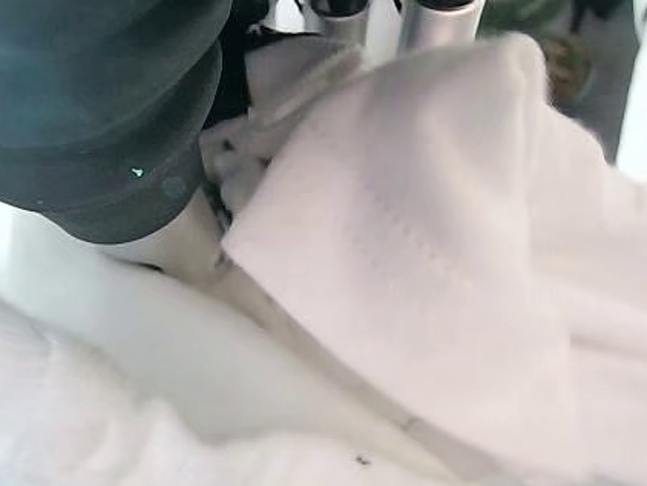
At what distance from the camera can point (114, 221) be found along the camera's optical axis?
0.221ft

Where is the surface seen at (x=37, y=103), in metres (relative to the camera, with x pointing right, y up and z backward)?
(-0.024, 0.012, -0.038)

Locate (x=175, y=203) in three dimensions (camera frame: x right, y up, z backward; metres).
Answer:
(-0.021, 0.006, -0.068)

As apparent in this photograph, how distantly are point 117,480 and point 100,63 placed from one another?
0.181ft

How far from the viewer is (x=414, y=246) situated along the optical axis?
7.7 centimetres

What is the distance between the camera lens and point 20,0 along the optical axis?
0.104ft

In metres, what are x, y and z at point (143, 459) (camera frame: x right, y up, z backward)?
(-0.025, -0.031, -0.066)

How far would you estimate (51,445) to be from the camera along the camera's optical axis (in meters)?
0.06

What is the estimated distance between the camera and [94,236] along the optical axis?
7.1 centimetres

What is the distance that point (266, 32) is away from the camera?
90 millimetres

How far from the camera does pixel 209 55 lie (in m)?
0.05

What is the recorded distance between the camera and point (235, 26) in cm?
8.8

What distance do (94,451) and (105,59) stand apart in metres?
0.05

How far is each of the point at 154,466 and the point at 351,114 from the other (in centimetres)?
6.1

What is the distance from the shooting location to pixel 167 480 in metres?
0.07
